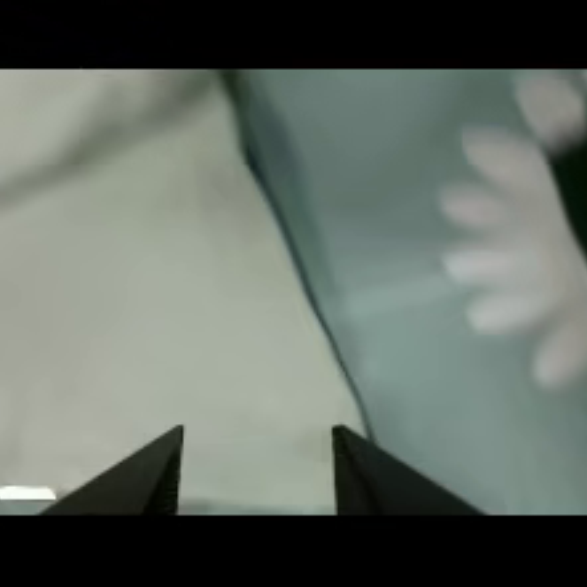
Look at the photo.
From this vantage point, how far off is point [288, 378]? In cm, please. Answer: The camera is 27.0 centimetres from point [288, 378].
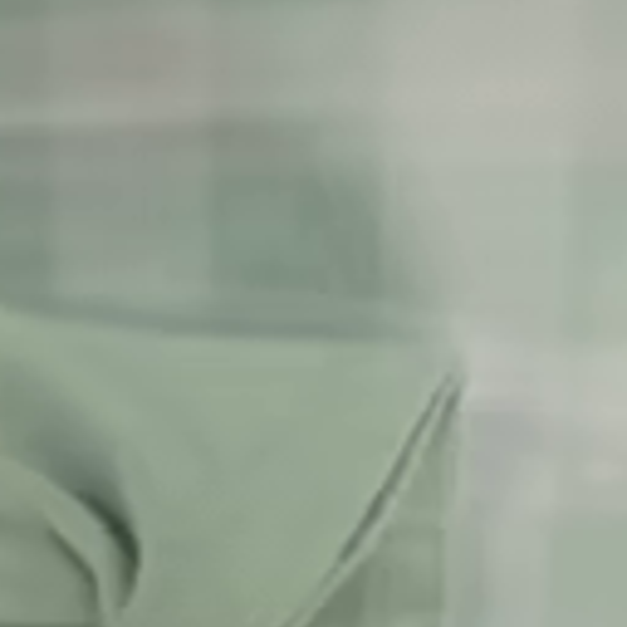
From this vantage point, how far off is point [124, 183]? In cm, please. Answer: The camera is 27.2 centimetres from point [124, 183].
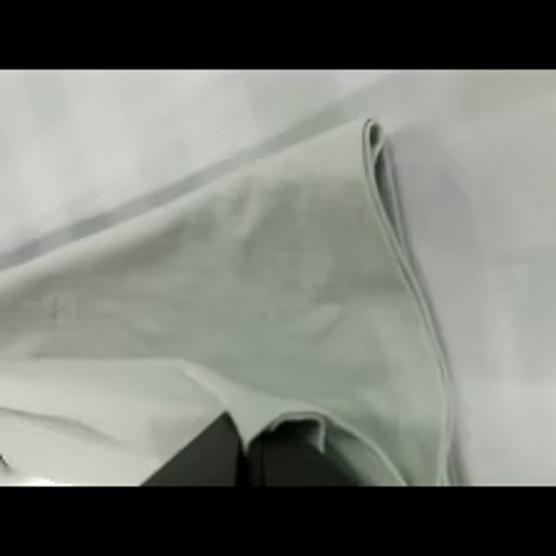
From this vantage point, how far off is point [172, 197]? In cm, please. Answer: The camera is 27.3 centimetres from point [172, 197].
